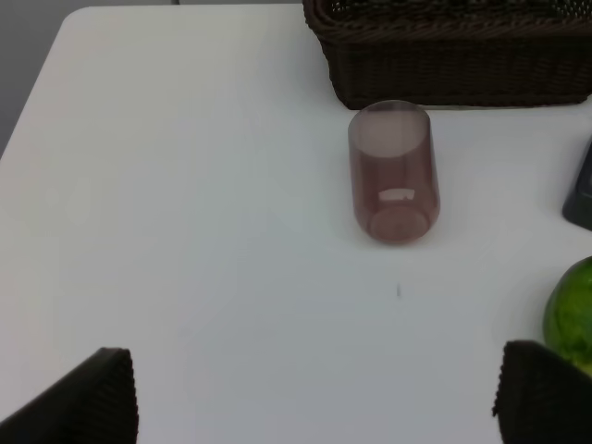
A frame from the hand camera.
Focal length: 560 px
Query: What is the longest dimension of the cup (mm)? Reply in plain English.
Result: I'd guess 112 mm.
Query: Can I get the width of the cup (mm)? Reply in plain English.
Result: Somewhere near 61 mm.
Query: How far would I have to move to get from the cup at (x=390, y=172) to the green fruit at (x=573, y=315) in a straight line (mm)? Reply in plain English.
Result: Approximately 147 mm.
Query: depth of the cup
[mm] Reply in plain English.
Result: It's about 396 mm away.
